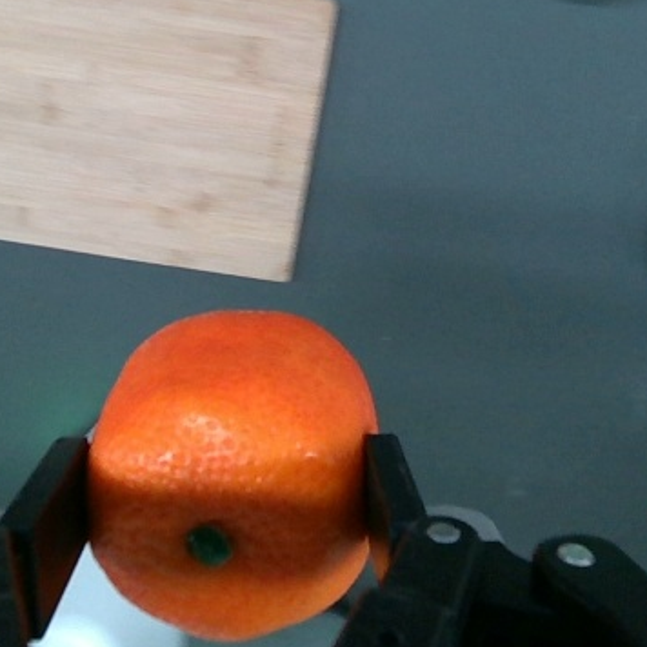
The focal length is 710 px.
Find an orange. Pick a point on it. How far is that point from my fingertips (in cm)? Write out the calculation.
Where the fingertips would meet: at (228, 497), depth ≈ 16.4 cm
Orange: at (228, 467), depth ≈ 13.2 cm
Forward = object depth - fingertip depth = 13.2 - 16.4 = -3.2 cm
Right of the fingertips ≈ 0.2 cm
Down from the fingertips ≈ -1.8 cm
Distance = √(forward² + right² + down²) = √((-3.2)² + 0.2² + (-1.8)²) = 3.7 cm
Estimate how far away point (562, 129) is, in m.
0.566
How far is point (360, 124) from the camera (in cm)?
57.1
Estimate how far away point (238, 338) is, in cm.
15.3
